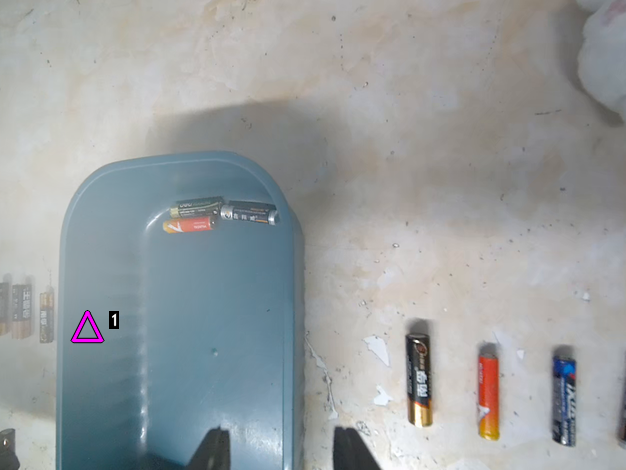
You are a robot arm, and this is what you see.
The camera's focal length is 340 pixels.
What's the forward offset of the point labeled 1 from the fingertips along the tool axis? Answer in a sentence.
Along the gripper's pointing direction, the point labeled 1 lies ahead of the fingertips by 127 millimeters.
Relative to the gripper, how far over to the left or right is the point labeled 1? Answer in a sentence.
The left/right gap between the gripper fingers and the point labeled 1 measures 130 millimeters to the left.
